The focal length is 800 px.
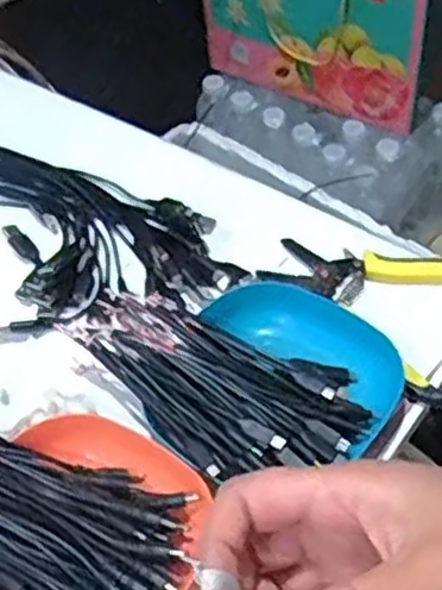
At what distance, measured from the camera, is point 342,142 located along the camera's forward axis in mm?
1073

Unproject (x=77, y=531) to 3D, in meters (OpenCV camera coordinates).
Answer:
(-0.075, 0.125, 0.426)

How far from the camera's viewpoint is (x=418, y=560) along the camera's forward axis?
9.98 inches

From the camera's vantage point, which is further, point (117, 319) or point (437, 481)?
point (117, 319)

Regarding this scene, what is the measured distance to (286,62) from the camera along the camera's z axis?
1.10m

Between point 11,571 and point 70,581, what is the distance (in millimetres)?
29

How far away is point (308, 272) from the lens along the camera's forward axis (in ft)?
1.86

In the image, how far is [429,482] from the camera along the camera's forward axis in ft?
0.92

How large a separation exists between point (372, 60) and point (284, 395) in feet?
2.14

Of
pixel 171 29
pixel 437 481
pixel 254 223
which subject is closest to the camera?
pixel 437 481

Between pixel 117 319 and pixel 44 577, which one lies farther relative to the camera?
pixel 117 319

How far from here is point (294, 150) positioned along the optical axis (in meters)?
1.08

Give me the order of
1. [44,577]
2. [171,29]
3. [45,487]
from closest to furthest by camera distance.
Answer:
[44,577]
[45,487]
[171,29]

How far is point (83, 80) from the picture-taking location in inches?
45.86

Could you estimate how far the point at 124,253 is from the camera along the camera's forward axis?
0.59 metres

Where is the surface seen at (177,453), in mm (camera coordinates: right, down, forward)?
(-24, 89, 451)

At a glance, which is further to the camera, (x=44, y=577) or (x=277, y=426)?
(x=277, y=426)

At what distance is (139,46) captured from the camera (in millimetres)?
1142

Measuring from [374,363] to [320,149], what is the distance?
2.082 ft

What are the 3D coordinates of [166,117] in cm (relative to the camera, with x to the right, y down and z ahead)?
(-7.8, -26.0, 120.0)

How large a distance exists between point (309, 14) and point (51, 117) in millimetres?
442

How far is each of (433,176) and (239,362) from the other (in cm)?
76.5

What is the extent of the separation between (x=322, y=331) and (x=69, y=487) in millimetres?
179
